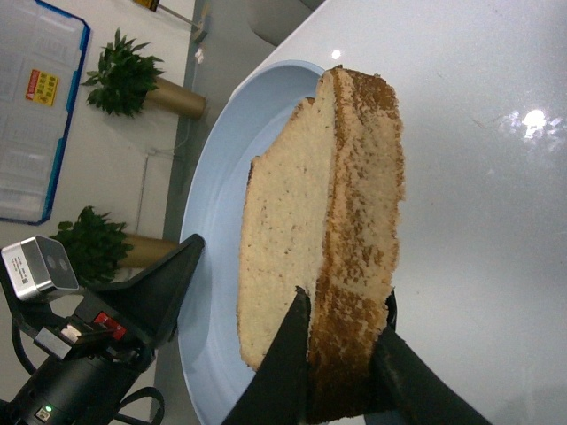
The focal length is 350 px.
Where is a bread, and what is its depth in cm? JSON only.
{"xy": [329, 212], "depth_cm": 7.6}
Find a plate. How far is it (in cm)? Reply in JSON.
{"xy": [212, 212], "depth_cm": 26.9}
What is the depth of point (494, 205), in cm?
37.6
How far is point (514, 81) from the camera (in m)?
0.38
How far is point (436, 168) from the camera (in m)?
0.44
